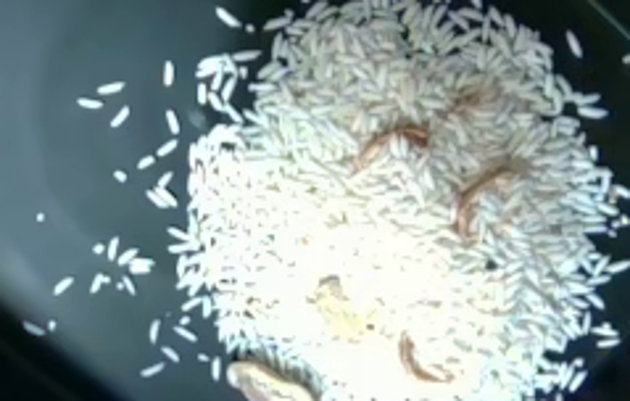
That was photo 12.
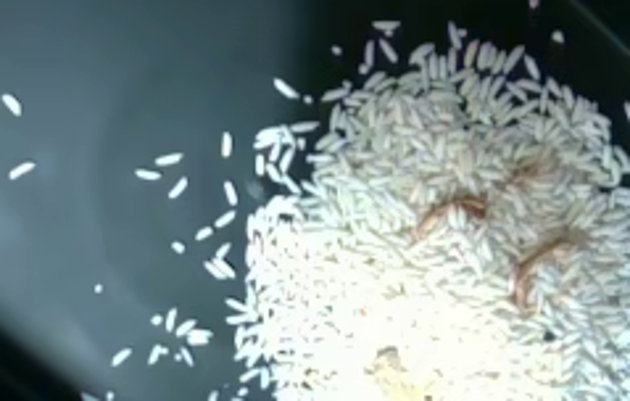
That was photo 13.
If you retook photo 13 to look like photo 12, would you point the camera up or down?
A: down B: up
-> A
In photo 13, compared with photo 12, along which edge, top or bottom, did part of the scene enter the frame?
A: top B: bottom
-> A
